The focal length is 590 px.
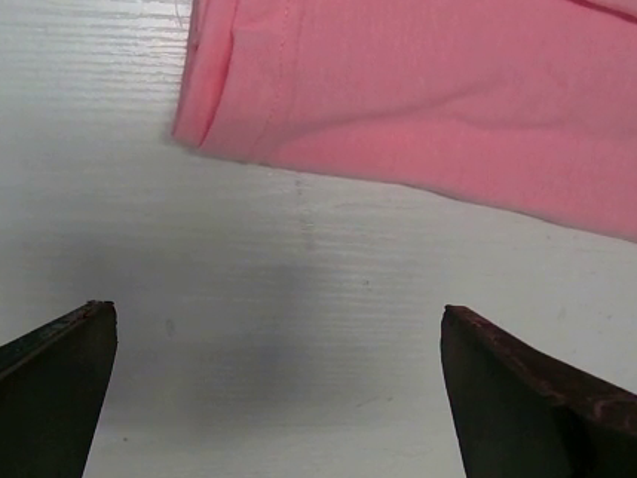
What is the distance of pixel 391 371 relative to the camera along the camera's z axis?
248 millimetres

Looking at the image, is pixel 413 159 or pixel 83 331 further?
pixel 413 159

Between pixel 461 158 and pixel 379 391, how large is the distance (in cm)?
10.3

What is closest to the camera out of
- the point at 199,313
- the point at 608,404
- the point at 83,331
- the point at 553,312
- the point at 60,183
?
the point at 608,404

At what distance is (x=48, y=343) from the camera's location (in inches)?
4.37

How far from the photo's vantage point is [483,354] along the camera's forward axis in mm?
116

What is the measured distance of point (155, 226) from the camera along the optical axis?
216 mm

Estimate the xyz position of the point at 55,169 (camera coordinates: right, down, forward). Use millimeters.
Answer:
(-94, -25, 205)

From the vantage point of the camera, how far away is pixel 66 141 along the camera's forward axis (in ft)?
0.668

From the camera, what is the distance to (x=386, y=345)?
24.5 centimetres

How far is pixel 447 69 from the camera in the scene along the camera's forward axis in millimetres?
223

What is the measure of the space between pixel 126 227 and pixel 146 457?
0.320 feet

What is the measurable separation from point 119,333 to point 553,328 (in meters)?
0.184

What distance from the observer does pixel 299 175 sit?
223 millimetres

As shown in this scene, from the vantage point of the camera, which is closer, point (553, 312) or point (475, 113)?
point (475, 113)

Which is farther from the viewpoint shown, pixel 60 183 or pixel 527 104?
pixel 527 104

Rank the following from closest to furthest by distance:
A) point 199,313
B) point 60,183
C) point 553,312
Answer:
point 60,183
point 199,313
point 553,312

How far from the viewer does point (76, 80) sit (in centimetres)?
20.0

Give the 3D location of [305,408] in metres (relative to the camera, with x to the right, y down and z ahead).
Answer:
(-0.006, 0.072, 0.245)

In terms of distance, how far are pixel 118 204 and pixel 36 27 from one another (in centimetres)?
6.5

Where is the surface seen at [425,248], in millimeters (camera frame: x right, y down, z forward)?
(43, 4, 238)

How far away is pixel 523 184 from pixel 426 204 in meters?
0.041

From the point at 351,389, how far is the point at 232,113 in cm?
12.4
